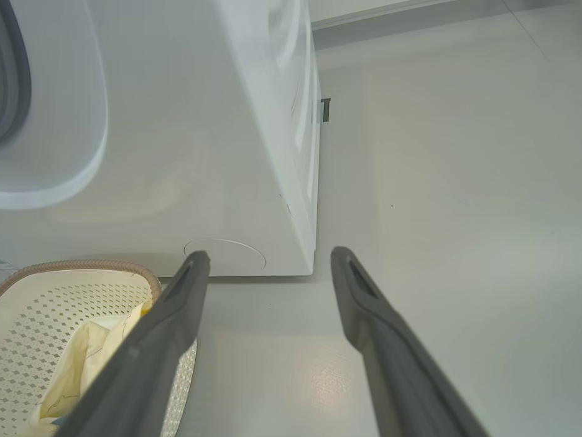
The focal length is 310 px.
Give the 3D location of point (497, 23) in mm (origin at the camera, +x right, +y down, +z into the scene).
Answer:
(445, -421, 663)

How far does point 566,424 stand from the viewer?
283 mm

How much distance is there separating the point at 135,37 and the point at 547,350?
454mm

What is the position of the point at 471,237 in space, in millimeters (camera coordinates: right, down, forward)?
(239, 25, 419)

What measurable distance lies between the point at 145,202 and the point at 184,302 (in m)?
0.25

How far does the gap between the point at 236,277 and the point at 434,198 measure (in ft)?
1.04

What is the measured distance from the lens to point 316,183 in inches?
19.18

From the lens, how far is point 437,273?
1.309 ft

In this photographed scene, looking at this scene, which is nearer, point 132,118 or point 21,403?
point 132,118

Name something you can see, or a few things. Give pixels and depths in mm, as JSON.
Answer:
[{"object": "grey gasket", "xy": [7, 76], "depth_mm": 210}, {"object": "washing machine", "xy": [196, 150], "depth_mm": 232}]

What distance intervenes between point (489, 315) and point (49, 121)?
0.49 meters

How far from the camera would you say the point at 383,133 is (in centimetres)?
56.4

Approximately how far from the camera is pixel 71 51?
0.19 m

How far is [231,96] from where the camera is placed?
192 mm

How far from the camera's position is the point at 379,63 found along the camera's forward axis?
0.68 m

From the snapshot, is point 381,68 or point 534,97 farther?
point 381,68

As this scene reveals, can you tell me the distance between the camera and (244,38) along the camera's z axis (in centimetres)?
18.3

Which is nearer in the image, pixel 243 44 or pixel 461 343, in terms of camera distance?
pixel 243 44
